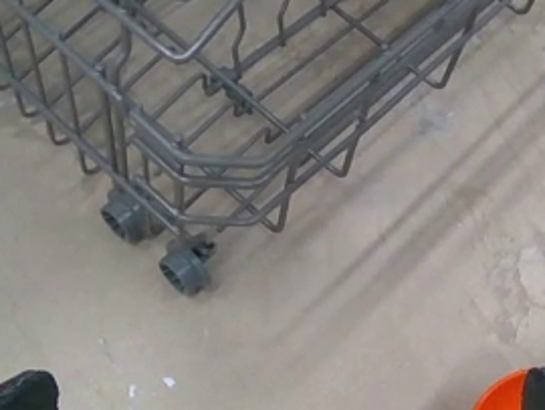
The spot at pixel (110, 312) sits 49 centimeters from the camera.
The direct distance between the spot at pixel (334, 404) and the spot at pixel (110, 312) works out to 15 centimeters.
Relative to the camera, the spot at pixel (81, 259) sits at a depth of 50 centimeters.
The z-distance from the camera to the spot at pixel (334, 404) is 47 centimeters.
